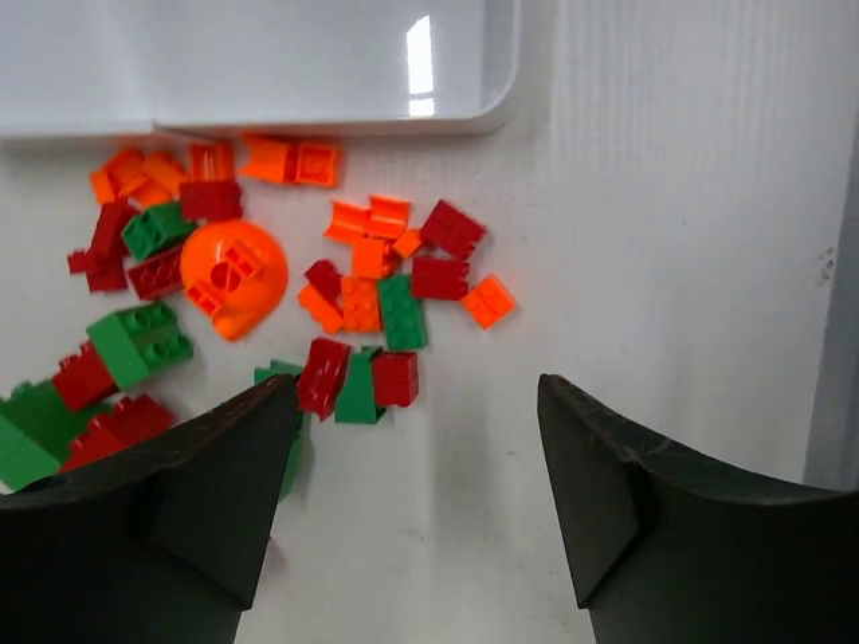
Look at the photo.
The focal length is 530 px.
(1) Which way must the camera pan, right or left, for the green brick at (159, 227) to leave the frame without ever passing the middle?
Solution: Right.
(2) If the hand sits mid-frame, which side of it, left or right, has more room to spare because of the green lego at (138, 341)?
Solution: Right.
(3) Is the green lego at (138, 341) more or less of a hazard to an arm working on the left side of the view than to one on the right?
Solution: More.
